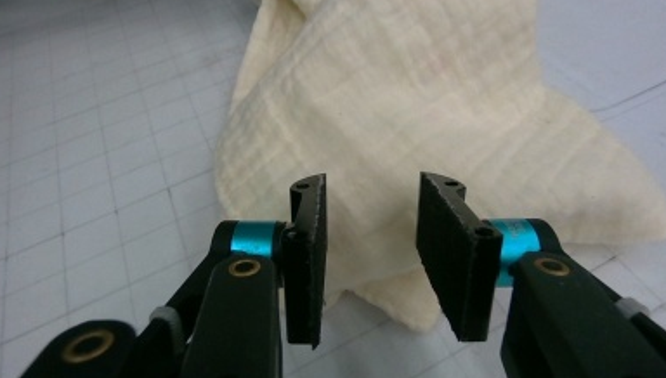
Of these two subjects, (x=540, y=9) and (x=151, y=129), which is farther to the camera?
(x=540, y=9)

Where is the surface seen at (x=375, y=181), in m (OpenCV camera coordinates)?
(0.016, -0.003, 0.138)

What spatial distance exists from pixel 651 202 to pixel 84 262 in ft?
0.739

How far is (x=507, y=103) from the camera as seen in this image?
0.172 m

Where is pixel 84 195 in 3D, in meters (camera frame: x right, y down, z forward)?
(-0.116, 0.003, 0.175)

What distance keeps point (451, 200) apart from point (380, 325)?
0.064 m

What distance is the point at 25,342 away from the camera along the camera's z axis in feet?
0.450

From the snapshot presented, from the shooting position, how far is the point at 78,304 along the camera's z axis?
0.144 metres

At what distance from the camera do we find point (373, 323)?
0.423 feet

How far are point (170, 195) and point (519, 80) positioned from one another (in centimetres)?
16.8

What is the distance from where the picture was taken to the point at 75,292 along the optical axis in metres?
0.147

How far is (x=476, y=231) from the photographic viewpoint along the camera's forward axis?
72mm

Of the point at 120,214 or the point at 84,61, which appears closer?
the point at 120,214

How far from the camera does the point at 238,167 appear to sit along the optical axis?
165mm

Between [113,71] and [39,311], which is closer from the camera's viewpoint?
[39,311]

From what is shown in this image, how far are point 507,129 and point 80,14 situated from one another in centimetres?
30.2

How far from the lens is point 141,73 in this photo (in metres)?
0.226
